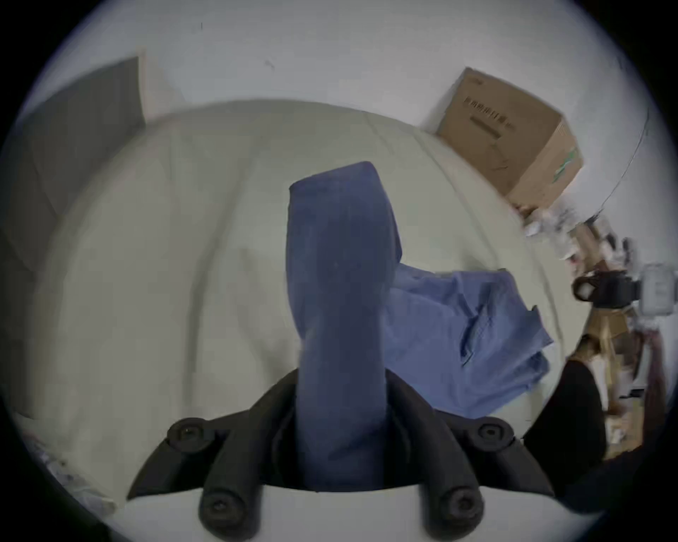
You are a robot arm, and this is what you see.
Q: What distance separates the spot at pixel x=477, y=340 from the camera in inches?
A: 8.1
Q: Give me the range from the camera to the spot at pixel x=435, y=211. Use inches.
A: 14.3
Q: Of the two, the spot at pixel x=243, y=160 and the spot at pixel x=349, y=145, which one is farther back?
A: spot at pixel x=349, y=145
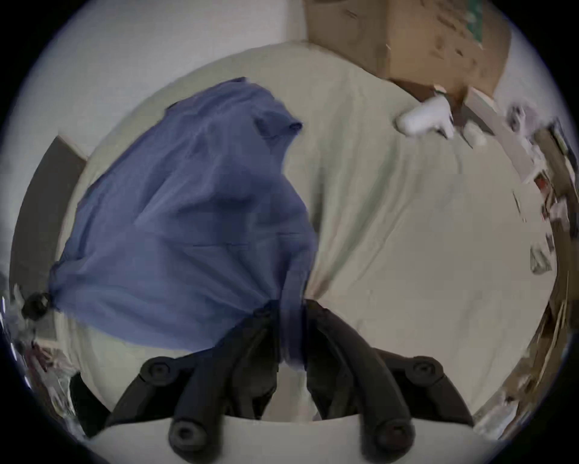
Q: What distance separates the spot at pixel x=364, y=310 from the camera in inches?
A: 4.5
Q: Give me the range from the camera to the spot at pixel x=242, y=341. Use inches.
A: 2.4
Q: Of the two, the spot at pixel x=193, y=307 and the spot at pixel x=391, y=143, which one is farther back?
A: spot at pixel x=391, y=143
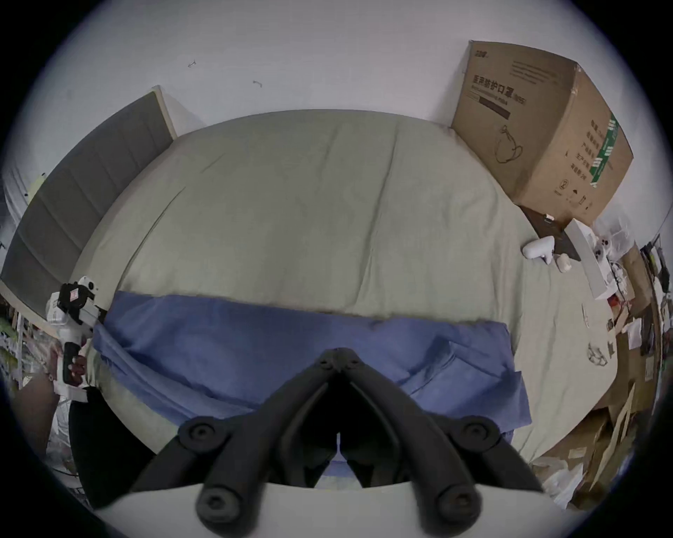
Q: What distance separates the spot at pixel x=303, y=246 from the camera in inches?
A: 11.7
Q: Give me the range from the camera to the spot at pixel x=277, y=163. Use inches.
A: 17.1
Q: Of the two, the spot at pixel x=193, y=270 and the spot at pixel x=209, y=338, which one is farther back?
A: spot at pixel x=193, y=270
